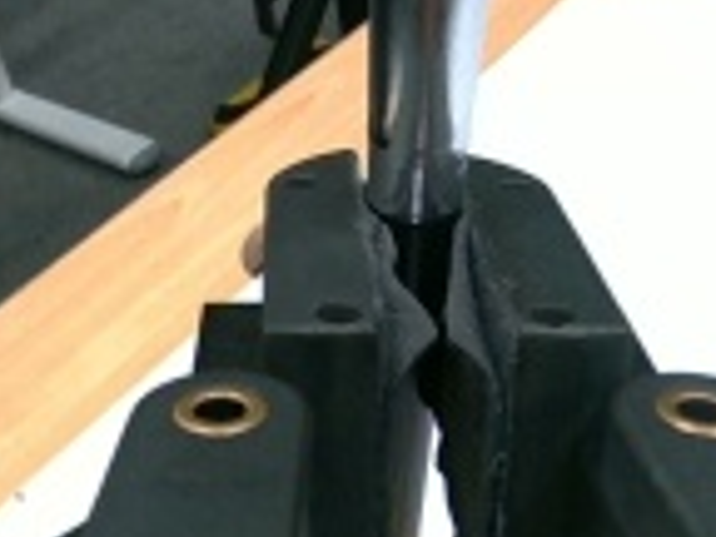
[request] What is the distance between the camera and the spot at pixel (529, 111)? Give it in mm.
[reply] It's about 442mm away.
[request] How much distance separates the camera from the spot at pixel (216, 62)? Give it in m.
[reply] Somewhere near 1.850m.
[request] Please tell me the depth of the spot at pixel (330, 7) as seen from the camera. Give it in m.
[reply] About 1.509m.
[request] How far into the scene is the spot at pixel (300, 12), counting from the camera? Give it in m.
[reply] Somewhere near 1.450m.
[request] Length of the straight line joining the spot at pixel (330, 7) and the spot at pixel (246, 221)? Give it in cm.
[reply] I'd say 111.8cm.
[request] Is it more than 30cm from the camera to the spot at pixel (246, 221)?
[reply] Yes.
